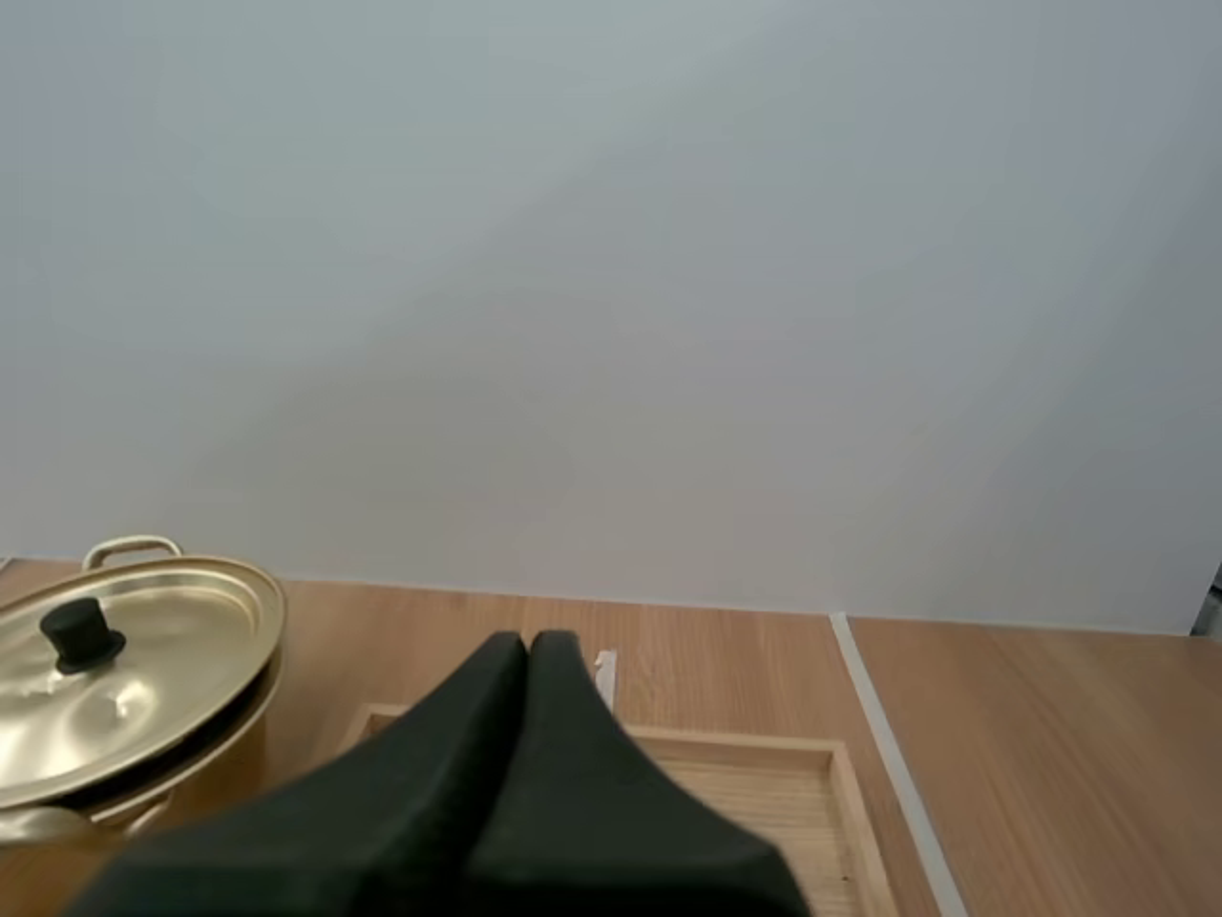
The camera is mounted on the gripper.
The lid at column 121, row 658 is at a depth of 339 millimetres.
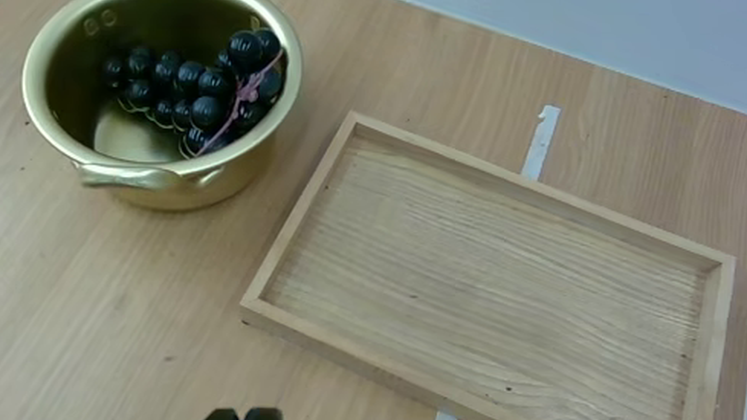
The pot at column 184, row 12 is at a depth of 405 millimetres.
